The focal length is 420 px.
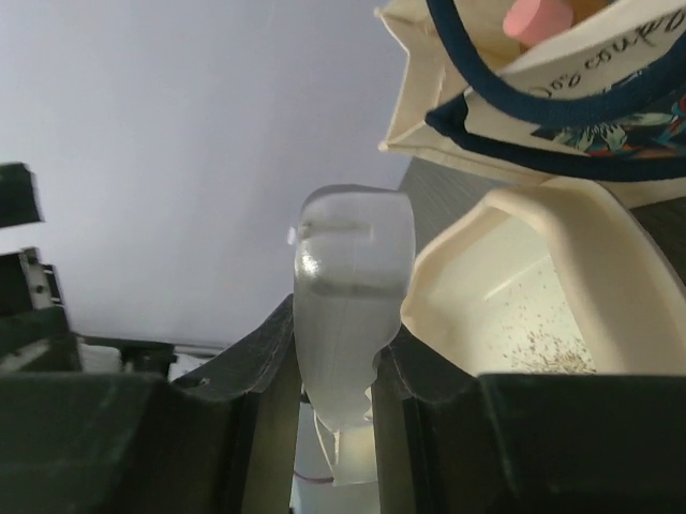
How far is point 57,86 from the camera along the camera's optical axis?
63.5 cm

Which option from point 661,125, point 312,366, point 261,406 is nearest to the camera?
point 261,406

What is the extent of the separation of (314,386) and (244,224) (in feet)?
2.482

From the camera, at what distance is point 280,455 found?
0.087 metres

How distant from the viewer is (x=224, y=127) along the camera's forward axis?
0.724m

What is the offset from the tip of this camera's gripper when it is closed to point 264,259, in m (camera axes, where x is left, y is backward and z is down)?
(0.167, -0.741, -0.011)

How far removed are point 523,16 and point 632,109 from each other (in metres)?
0.140

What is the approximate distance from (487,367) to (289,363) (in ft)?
1.522

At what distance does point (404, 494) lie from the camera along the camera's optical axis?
7.1 centimetres

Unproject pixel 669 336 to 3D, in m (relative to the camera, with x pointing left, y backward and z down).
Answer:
(-0.197, -0.252, 0.049)

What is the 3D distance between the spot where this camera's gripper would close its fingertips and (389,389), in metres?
0.072

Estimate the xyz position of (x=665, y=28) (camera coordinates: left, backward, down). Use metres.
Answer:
(-0.124, -0.161, -0.088)

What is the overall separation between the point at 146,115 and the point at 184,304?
1.326 ft

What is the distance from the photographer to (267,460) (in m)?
0.073

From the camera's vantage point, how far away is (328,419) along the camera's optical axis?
4.78 inches

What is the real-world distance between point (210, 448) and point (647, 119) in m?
0.345

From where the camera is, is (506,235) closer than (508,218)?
No

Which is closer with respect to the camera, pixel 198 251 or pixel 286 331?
pixel 286 331

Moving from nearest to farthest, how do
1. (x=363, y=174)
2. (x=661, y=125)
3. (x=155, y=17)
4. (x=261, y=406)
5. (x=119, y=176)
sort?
(x=261, y=406), (x=661, y=125), (x=155, y=17), (x=119, y=176), (x=363, y=174)

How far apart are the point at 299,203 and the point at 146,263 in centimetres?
32.8

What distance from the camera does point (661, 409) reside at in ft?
0.106

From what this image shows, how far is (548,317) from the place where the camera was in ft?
1.453

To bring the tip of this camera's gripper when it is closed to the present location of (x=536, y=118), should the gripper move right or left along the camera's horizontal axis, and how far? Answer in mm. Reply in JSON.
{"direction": "right", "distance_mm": 92}

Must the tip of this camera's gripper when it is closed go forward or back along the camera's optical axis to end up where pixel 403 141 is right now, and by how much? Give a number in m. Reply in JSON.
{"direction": "forward", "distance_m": 0.159}

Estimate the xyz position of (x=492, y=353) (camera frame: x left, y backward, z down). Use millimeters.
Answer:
(-179, -505, 118)

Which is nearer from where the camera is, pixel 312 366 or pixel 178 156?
pixel 312 366

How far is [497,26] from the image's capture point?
12.12 inches
